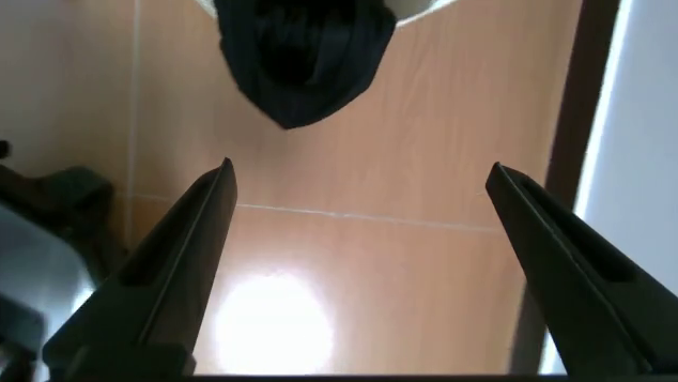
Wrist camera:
**How far is the spot at pixel (x=295, y=207) from the spot at pixel (x=222, y=83)? Measure in meters. Round it.**
0.27

**Find the real distance, not the image one, between the spot at pixel (x=253, y=251) and the spot at pixel (x=99, y=18). Measure in meters. Round it.**
0.51

**Judging from the image, how far is the spot at pixel (x=217, y=306) from the spot at pixel (x=478, y=254)? Measure in meters. Round it.**
0.55

**Need depth of the spot at pixel (x=253, y=251) from the camera. Measure in meters. Round it.**
0.68

**Taking the spot at pixel (x=634, y=112) as the reference, how far behind it is the spot at pixel (x=217, y=306) in depth? Measure in meters. Round it.**
0.14

**Give me the range from the camera to the spot at pixel (x=222, y=83). Measure in meters. Round it.**
0.64

**Along the viewing direction, how far away is the spot at pixel (x=99, y=18)? Measure in meters. Round it.**
0.60

**Depth to the spot at pixel (x=478, y=254), please. Measure in meters. Round it.**
0.73

